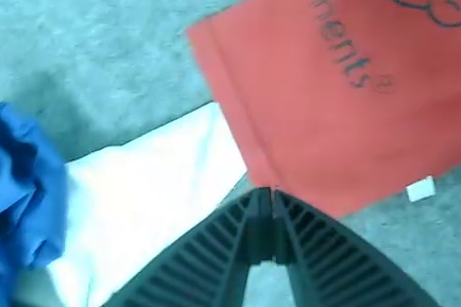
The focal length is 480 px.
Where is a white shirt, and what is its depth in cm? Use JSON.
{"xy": [143, 204], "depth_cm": 28.8}
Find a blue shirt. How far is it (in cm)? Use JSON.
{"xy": [4, 184], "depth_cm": 25.8}
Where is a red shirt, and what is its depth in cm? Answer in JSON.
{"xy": [408, 45], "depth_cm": 28.4}
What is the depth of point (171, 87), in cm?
30.7
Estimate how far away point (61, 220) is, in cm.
26.7
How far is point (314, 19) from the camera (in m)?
0.294
